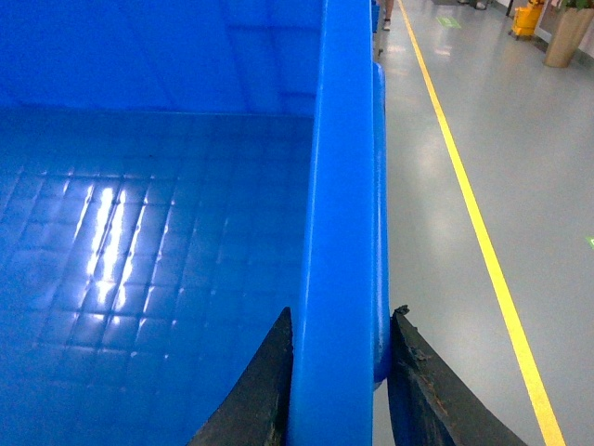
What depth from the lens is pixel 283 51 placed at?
23.2 cm

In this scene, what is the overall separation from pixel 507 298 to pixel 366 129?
1.501m

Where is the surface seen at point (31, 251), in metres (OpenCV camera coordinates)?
(-0.194, 0.015, 0.263)

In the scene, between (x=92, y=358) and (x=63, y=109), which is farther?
(x=63, y=109)

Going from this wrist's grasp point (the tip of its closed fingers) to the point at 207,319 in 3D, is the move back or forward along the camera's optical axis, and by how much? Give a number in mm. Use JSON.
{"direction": "forward", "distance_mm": 134}

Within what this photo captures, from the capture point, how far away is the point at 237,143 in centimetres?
28.9

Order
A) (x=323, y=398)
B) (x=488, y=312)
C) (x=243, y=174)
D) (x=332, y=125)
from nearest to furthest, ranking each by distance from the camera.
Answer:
(x=323, y=398) → (x=332, y=125) → (x=243, y=174) → (x=488, y=312)

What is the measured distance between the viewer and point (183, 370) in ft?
0.727

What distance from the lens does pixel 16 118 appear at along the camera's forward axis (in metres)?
0.310

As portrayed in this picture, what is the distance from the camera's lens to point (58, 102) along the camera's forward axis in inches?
11.89

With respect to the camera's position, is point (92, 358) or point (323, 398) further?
point (92, 358)

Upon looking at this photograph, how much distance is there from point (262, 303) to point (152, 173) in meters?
0.135

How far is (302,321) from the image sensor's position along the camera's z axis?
0.075 metres

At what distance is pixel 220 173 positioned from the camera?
28.1 centimetres

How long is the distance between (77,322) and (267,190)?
0.153 metres

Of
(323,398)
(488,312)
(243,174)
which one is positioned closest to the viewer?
(323,398)

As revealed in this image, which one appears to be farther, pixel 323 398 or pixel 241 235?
pixel 241 235

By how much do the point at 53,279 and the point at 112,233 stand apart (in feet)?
0.158

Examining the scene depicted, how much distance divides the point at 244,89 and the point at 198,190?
8.1 cm

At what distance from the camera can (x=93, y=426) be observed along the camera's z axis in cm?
21.0

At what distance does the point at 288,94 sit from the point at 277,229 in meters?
0.099

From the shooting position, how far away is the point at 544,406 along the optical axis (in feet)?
3.603

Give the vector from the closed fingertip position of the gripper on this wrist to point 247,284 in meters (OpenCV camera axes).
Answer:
(-0.046, 0.013, 0.143)

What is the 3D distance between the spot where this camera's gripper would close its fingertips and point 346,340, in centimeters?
2.8

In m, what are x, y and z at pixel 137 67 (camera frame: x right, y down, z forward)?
(-0.115, -0.113, 0.256)

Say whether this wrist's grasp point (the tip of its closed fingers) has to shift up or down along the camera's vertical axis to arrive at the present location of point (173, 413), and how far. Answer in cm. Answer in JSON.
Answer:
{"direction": "down", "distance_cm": 8.2}

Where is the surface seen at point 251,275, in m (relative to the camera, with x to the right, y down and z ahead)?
(-0.035, 0.030, 0.247)
